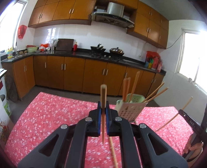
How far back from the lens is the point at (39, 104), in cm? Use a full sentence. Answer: Looking through the camera, the point at (39, 104) is about 33.0 cm away.
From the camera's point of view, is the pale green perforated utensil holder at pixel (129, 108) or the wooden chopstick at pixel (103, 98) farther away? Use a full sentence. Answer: Depth comparison of the wooden chopstick at pixel (103, 98) and the pale green perforated utensil holder at pixel (129, 108): the farther is the pale green perforated utensil holder.
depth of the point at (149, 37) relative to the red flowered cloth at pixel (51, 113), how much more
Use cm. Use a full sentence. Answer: With the red flowered cloth at pixel (51, 113) set to zero depth, the point at (149, 37) sits at 107.1 cm.
